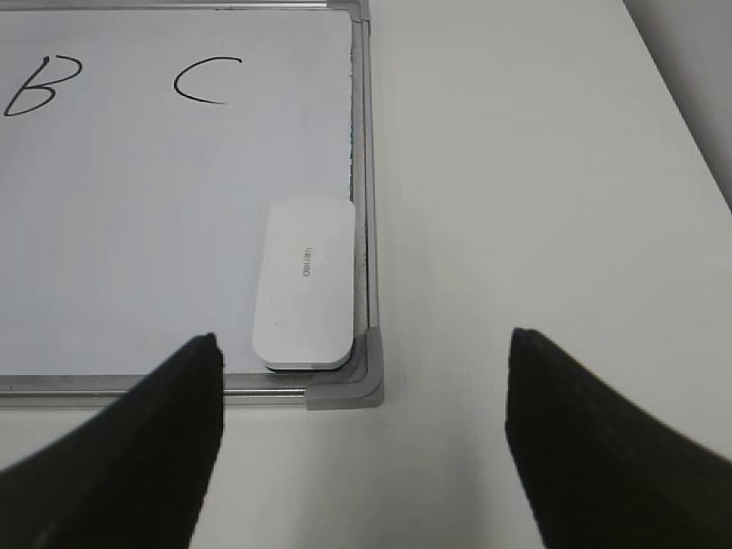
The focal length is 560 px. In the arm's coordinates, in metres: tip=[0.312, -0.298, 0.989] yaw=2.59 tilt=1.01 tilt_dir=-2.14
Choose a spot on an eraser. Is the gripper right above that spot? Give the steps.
Eraser: pixel (305, 287)
Where the gripper would land: (345, 526)
Error right in the picture ≈ -0.027 m
Error up in the picture ≈ 0.143 m
Picture right, in the arm's axes = (cos(yaw), sin(yaw)) = (cos(2.59), sin(2.59)) = (-0.852, 0.524)
Picture up, in the arm's axes = (-sin(yaw), cos(yaw)) = (-0.524, -0.852)
Move = error right × picture right + error up × picture up = -0.027 × (-0.852, 0.524) + 0.143 × (-0.524, -0.852) = (-0.052, -0.136) m
Goal = tip + move = (0.312, -0.298) + (-0.052, -0.136) = (0.260, -0.434) m
Distance to move = √((-0.052)² + (-0.136)²) = 0.146 m
Lined up (within 0.02 m)? 0.146 ≥ 0.02, so no
